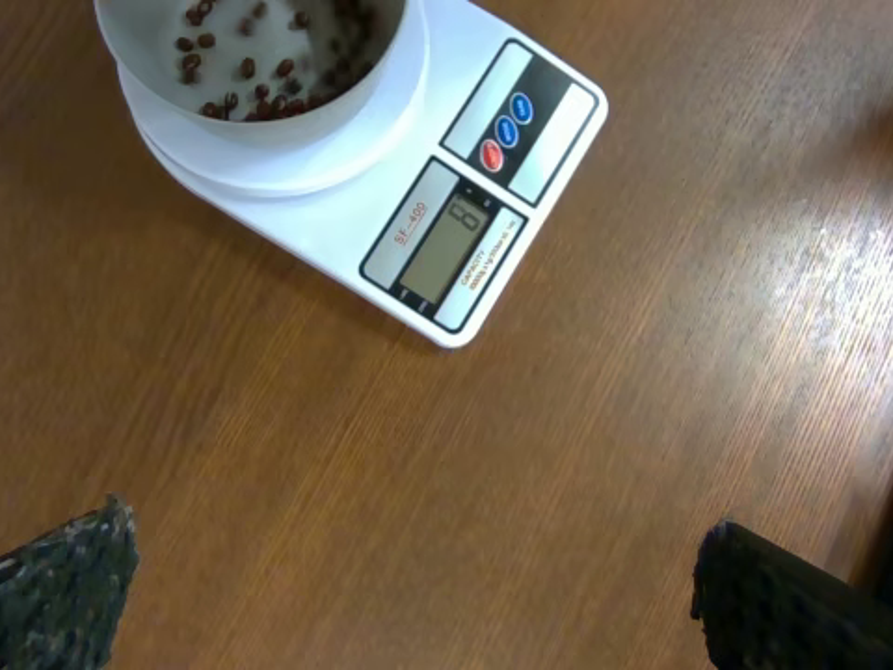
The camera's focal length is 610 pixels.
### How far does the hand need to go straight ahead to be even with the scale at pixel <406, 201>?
213 millimeters

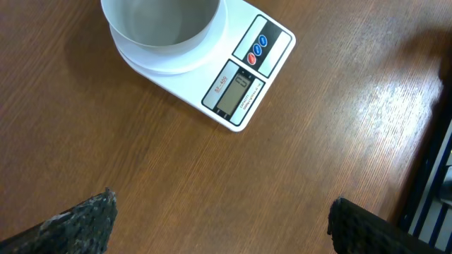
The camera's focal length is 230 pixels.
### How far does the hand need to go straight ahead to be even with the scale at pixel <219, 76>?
213 millimeters

